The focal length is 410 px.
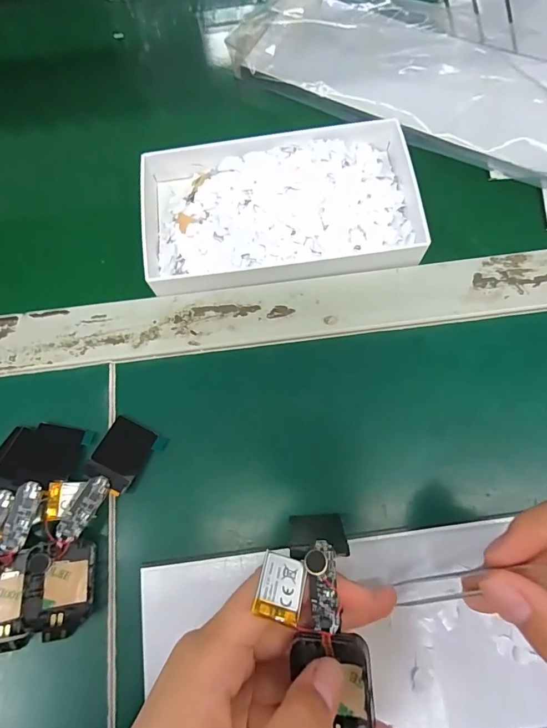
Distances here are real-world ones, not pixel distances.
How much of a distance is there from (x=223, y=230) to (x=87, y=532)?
0.644 feet

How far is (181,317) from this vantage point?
0.262m

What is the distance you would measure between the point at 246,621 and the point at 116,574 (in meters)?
0.094

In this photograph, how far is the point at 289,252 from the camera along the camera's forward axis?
0.880 ft

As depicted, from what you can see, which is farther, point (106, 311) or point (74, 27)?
point (74, 27)

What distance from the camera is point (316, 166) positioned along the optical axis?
27.7 centimetres

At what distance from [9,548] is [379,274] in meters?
0.259

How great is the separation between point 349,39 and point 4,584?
16.96 inches

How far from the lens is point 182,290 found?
0.267 m

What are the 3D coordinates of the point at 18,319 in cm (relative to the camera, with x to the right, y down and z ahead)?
(-16.5, -2.9, 26.7)

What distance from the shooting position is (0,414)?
24.9 centimetres

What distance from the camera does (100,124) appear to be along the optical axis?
579 mm

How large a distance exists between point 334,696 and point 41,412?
21.0cm

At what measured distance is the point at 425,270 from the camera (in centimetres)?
26.6

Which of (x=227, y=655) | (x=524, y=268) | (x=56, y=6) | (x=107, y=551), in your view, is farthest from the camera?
(x=56, y=6)

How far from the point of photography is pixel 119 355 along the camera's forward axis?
0.256 metres

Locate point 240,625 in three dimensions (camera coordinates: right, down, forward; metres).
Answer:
(-0.013, 0.102, 0.162)

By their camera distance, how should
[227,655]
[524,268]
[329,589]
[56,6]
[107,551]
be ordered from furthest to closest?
[56,6] > [524,268] > [107,551] > [329,589] > [227,655]

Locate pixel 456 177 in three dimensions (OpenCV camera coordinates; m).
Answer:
(0.133, -0.136, 0.302)

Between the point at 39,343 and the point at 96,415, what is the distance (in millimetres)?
62

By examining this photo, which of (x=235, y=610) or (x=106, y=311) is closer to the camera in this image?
(x=235, y=610)

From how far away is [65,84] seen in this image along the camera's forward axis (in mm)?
522

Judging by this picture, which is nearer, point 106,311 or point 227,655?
point 227,655
